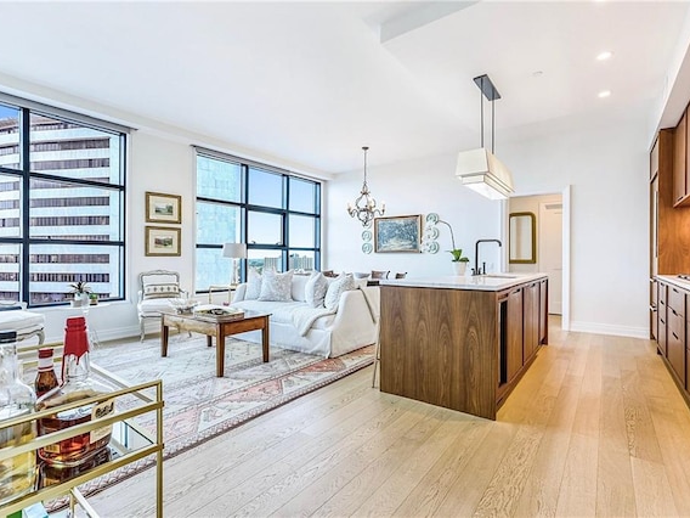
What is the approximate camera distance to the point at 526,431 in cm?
229

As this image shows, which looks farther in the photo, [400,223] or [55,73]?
[400,223]

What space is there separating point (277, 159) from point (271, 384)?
16.2 ft

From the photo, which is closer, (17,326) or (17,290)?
(17,326)

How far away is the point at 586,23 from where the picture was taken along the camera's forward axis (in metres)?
2.65

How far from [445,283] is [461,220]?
4.26 metres

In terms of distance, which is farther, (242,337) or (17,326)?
(242,337)

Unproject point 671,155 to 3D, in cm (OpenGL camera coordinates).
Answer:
(352, 112, -403)

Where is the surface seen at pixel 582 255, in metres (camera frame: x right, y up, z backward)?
(3.36, 0.04, -5.29)

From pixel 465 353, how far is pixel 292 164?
573 cm

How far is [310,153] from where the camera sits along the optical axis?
687cm

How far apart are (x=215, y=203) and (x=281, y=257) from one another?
177 centimetres

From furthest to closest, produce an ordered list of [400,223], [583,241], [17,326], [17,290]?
[400,223] > [583,241] > [17,290] > [17,326]

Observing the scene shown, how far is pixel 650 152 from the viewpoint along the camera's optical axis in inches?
188

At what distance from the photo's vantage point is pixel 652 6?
2485 mm

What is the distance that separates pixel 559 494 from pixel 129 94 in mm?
5239

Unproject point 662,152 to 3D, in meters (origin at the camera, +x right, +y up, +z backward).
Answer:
(3.44, 1.15, -4.03)

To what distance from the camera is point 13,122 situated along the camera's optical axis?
4353 mm

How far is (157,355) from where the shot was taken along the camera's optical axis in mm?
4091

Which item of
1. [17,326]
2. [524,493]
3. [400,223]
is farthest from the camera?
[400,223]

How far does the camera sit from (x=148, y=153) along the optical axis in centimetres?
538

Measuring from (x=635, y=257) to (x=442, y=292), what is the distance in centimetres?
386

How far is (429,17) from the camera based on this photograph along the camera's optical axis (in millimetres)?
2703
